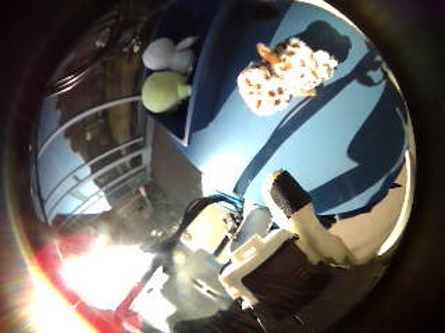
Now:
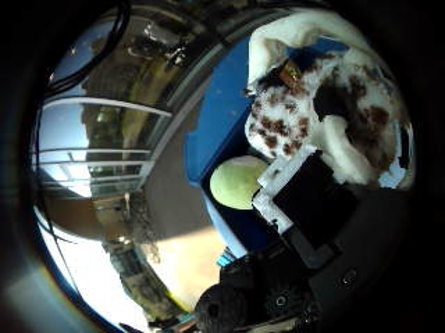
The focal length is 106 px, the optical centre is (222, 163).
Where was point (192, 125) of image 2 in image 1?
hidden
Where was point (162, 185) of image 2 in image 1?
[165, 164]
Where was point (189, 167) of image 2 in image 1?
hidden
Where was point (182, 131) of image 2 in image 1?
hidden
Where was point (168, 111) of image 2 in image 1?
hidden
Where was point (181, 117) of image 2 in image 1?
hidden
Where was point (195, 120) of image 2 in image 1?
hidden
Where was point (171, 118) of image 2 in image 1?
hidden
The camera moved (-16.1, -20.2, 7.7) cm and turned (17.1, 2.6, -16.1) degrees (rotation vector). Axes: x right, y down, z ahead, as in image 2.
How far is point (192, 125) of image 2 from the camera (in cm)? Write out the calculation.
In image 1: hidden, so can't triangulate
Estimated depth ≈ 156.0 cm
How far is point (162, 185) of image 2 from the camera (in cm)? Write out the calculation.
In image 1: (165, 164)
Lens distortion: too large to triangulate
Estimated depth ≈ 230.7 cm
